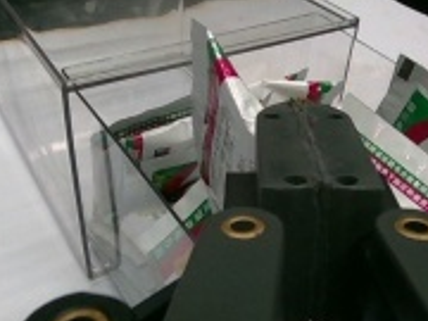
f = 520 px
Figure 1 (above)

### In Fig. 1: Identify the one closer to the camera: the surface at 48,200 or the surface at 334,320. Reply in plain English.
The surface at 334,320 is closest.

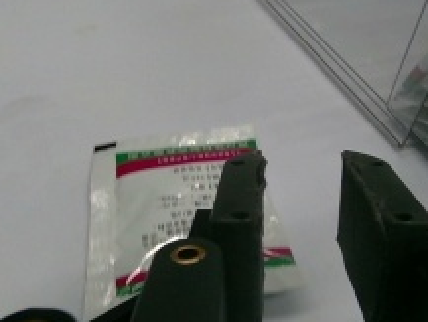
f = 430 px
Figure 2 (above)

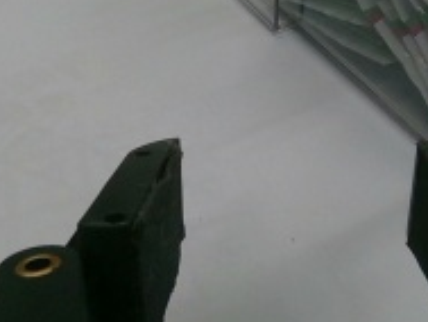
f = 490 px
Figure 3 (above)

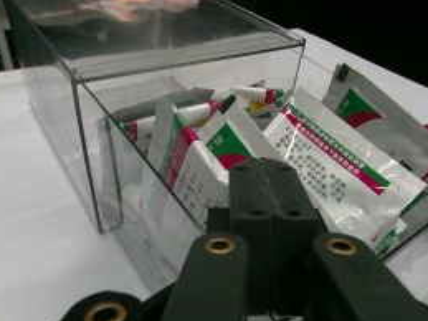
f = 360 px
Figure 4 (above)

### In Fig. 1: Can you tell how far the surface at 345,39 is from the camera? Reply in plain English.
Roughly 25.8cm.

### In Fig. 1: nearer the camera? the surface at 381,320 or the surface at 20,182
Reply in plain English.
The nearer one is the surface at 381,320.

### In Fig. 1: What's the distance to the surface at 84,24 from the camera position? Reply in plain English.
The surface at 84,24 sits about 35.9cm away.

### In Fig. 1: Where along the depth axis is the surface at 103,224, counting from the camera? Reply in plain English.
Maybe 23.2cm.

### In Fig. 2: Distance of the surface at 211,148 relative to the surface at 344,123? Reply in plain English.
They're about 6.8cm apart.

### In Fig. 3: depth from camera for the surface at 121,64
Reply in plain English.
It's about 22.3cm away.

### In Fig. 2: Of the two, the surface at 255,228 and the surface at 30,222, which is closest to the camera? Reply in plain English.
Looks like the surface at 255,228.

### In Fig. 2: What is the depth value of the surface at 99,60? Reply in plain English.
Roughly 23.0cm from the viewpoint.

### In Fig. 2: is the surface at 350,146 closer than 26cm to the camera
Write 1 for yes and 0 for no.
1

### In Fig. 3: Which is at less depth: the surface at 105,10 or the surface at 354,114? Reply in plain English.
That's the surface at 354,114.

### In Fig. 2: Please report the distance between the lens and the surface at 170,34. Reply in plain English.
Estimated at 25.2cm.

